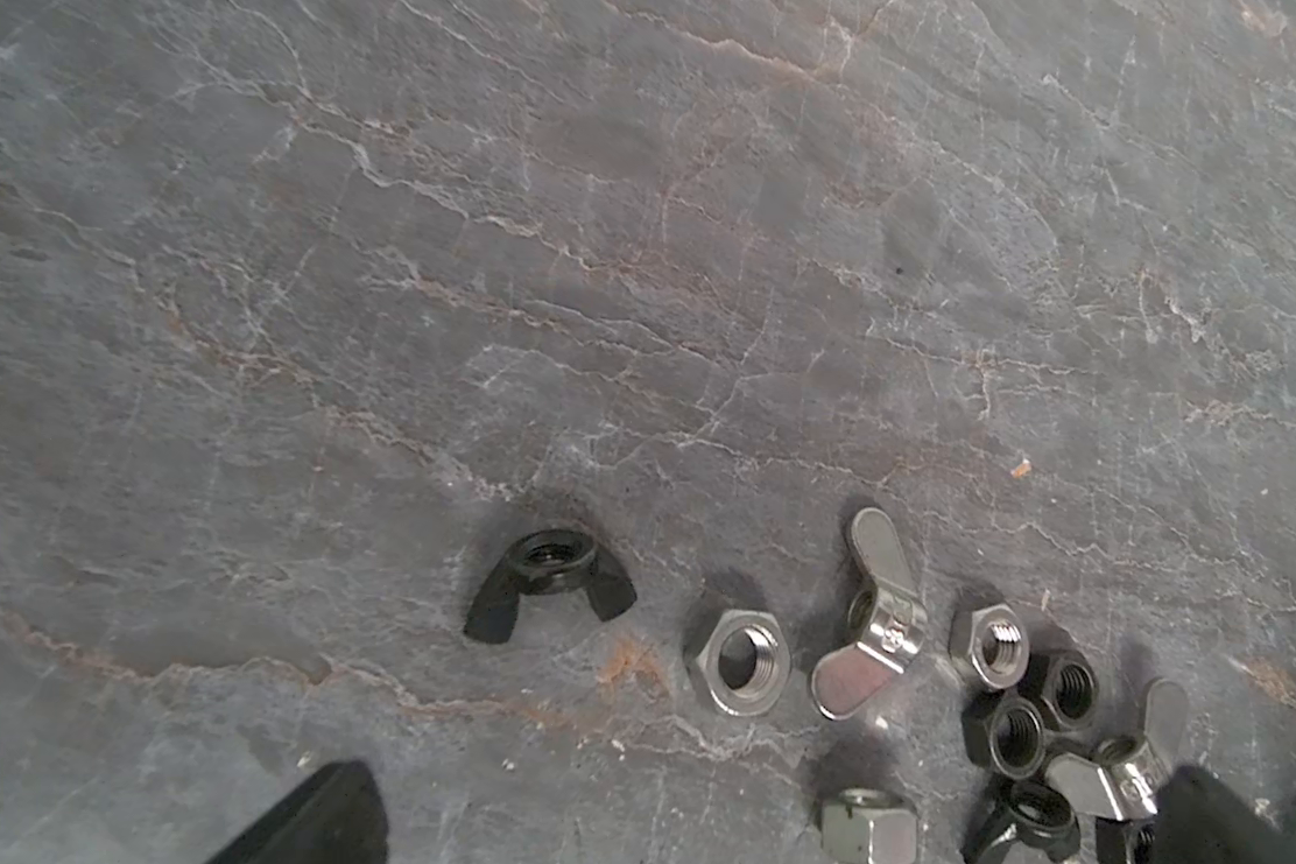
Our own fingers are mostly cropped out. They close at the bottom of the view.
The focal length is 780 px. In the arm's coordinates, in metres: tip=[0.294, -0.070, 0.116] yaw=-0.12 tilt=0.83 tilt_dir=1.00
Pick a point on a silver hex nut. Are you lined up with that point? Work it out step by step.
Silver hex nut: at (871, 821)
Spot straight below the gripper: (568, 709)
Error right in the picture: about 0.068 m
Error up in the picture: about -0.025 m
Picture right, in the arm's axes = (cos(yaw), sin(yaw)) = (cos(-0.12), sin(-0.12)) = (0.993, -0.120)
Picture up, in the arm's axes = (-sin(yaw), cos(yaw)) = (0.120, 0.993)
Move = error right * picture right + error up * picture up = 0.068 * (0.993, -0.120) + (-0.025) * (0.120, 0.993) = (0.065, -0.033) m
Goal = tip + move = (0.294, -0.070) + (0.065, -0.033) = (0.359, -0.103) m
Distance to move = sqrt(0.065^2 + (-0.033)^2) = 0.073 m
Lined up (within 0.02 m)? 0.073 >= 0.02, so no
